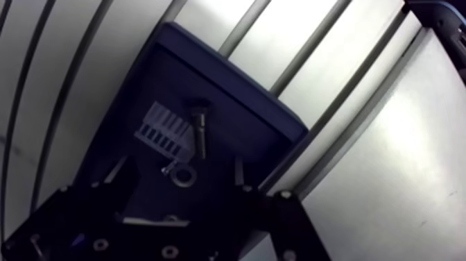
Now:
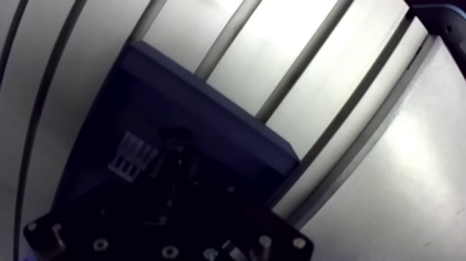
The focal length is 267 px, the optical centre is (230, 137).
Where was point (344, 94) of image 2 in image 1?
[345, 75]
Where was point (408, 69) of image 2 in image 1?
[402, 56]
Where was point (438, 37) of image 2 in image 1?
[430, 29]
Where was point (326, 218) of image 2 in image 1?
[329, 187]
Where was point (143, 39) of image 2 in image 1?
[174, 20]
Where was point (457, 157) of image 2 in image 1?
[449, 139]
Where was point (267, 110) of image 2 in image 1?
[279, 86]
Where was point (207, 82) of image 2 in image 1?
[229, 59]
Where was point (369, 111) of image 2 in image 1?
[368, 92]
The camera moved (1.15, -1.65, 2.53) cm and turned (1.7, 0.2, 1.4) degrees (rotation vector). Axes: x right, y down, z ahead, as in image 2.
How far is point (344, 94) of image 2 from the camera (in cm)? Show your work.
Same point in image 1: (345, 75)
Lens distortion: too large to triangulate
Depth ≈ 17.6 cm
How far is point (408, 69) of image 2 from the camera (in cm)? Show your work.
Same point in image 1: (402, 56)
Lens distortion: too large to triangulate
Depth ≈ 17.0 cm
